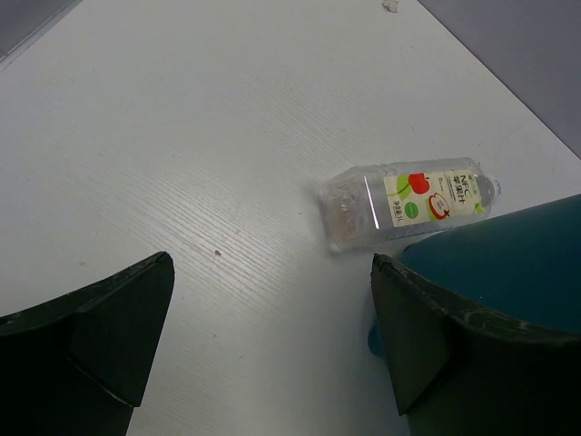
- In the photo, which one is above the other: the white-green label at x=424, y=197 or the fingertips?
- the white-green label at x=424, y=197
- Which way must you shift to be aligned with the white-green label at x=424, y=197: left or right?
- right
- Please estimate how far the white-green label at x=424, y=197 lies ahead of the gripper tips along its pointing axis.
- approx. 16.6 cm
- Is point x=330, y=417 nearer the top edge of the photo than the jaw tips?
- no
